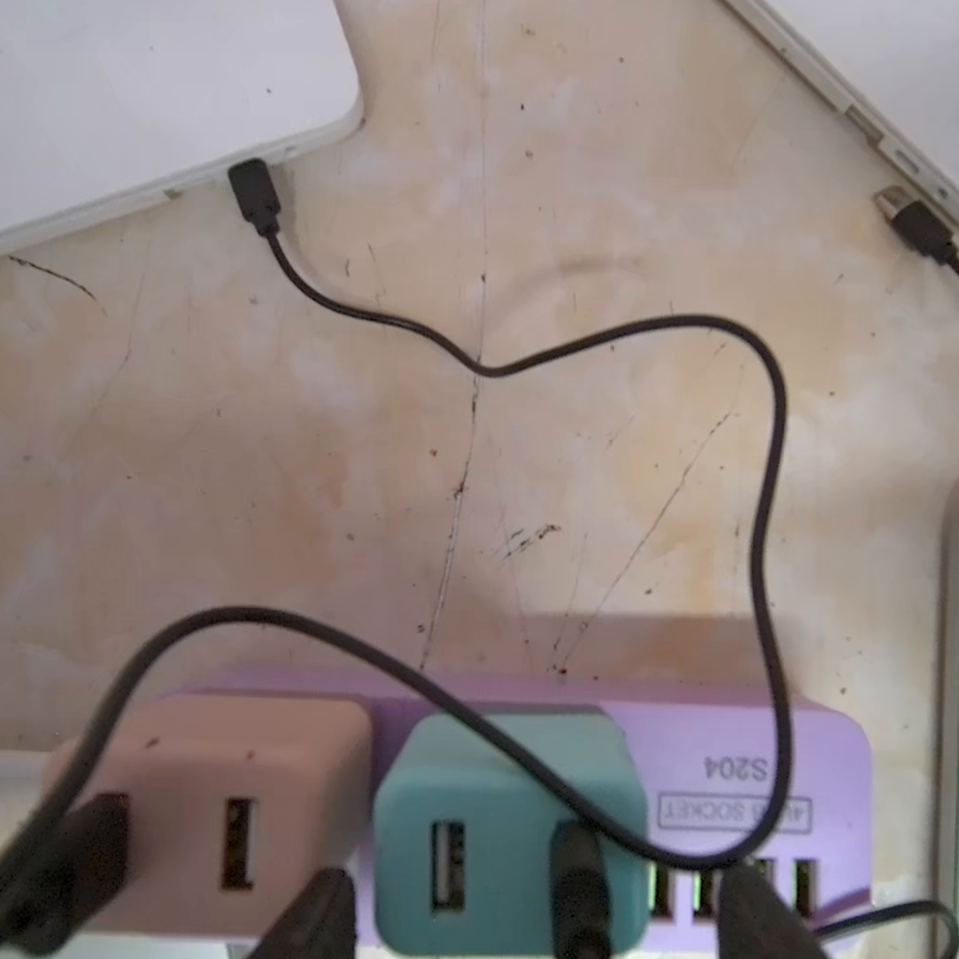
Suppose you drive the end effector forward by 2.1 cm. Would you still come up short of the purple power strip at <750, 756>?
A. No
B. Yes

B

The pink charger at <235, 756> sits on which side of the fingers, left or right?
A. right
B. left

B

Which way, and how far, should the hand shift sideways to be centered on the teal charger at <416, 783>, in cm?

left: 1.6 cm

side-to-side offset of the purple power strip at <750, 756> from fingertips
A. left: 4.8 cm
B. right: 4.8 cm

B

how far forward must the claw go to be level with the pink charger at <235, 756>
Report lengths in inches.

0.3 in

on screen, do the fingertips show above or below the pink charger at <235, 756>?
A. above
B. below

B

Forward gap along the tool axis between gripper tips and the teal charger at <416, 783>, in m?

0.006 m

